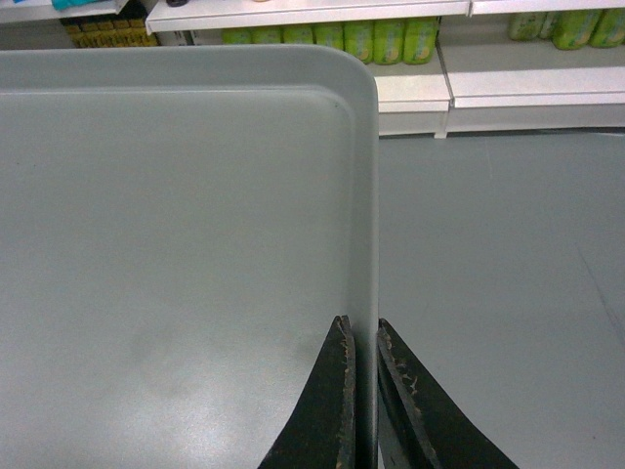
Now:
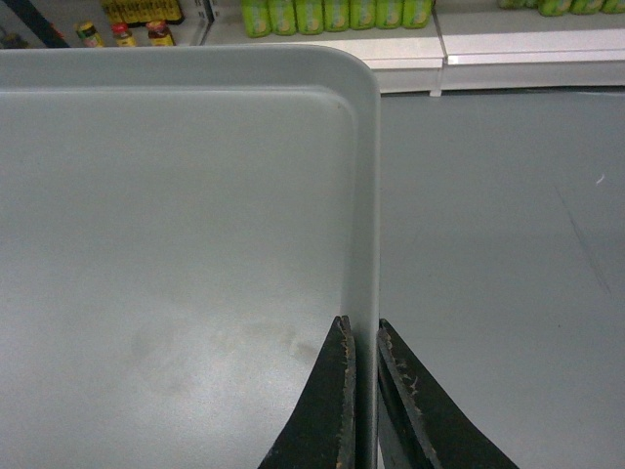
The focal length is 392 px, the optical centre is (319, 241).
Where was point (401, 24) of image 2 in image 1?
[402, 60]
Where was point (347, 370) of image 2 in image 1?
on the gripper
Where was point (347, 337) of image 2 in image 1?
on the gripper
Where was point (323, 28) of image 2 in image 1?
hidden
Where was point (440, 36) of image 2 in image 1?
[446, 74]
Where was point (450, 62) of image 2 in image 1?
[457, 104]
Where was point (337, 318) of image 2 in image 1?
on the gripper
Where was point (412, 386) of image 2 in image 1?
on the gripper
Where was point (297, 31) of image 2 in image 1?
hidden
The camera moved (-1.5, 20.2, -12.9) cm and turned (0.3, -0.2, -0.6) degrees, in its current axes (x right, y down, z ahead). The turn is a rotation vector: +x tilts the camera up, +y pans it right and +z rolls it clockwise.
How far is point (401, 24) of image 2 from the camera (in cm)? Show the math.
Match in image 1: (402, 60)
Lens distortion: small
With the camera's turn undone = (402, 60) rotated by (-0.3, 0.2, 0.6) degrees = (405, 63)
Disparity in y = 63 − 24 = 39 px
Pixels from centre = 63 − 241 = -178 px
Depth = (focal length × move down − pixels from centre × move ahead) / disparity = (392 × 20.2 − (-178) × (-12.9)) / 39 = (7918.4 − 2296.2) / 39 = 5622.2 / 39 = 144.2 cm
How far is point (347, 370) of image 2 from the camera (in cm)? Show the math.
Match in image 1: it moves with the camera, so can't triangulate
Estimated depth ≈ 7.6 cm
